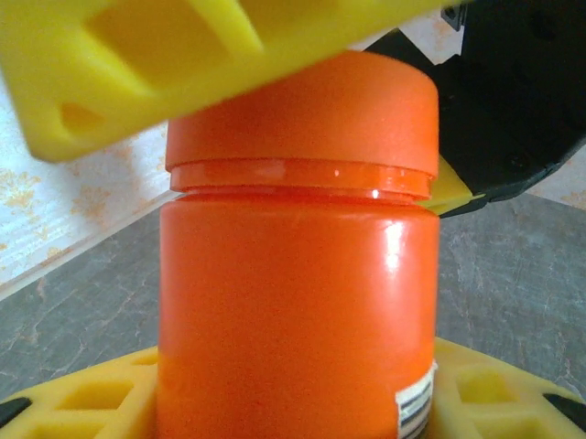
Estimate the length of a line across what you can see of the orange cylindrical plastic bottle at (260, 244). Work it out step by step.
Actual size ≈ 4.7 cm
Opposite edges: (161, 242), (437, 249)
Size in pixels = √((437 - 161)² + (249 - 242)²) = 276 px
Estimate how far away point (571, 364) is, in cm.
34.1
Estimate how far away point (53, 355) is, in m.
0.36
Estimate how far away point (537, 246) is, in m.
0.47
